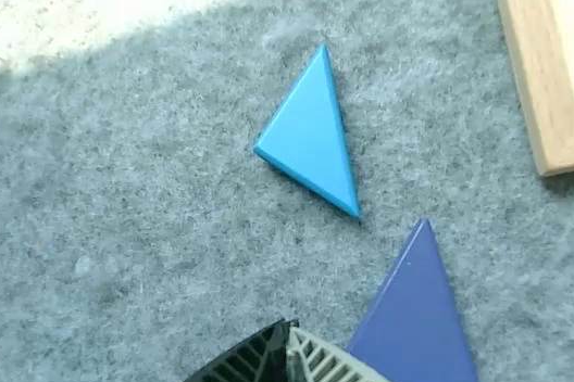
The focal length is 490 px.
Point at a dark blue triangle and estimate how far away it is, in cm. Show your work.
Pixel: (415, 322)
Edge pixels: (349, 342), (456, 309)
Size in the image = √((456 - 349)² + (342 - 309)²) = 112 px
True size ≈ 2.7 cm
Depth = focal length × true size / size in the image = 490 × 2.7 / 112 = 11.8 cm
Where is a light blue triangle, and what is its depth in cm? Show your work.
Pixel: (312, 132)
Edge pixels: (254, 148), (344, 131)
Size in the image = √((344 - 254)² + (148 - 131)²) = 92 px
True size ≈ 2.4 cm
Depth = focal length × true size / size in the image = 490 × 2.4 / 92 = 12.8 cm
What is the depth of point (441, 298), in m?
0.119
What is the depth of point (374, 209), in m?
0.133
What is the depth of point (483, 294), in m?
0.126
